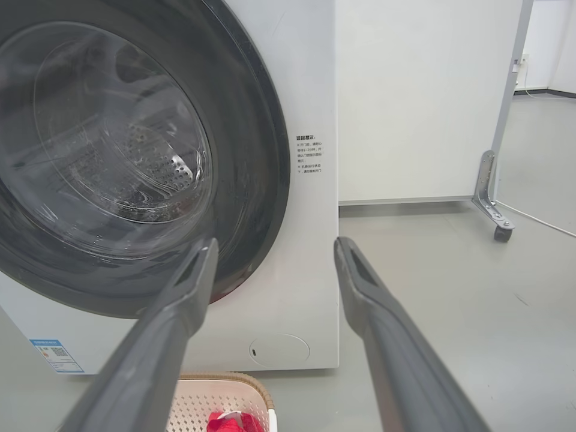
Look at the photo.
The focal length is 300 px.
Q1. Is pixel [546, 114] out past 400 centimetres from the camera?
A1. no

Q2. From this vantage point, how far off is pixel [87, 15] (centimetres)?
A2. approximately 31.5 centimetres

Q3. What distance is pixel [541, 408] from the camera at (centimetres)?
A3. approximately 48.3 centimetres

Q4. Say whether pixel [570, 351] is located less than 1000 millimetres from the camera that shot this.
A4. yes

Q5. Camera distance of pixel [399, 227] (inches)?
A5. approximately 43.6 inches

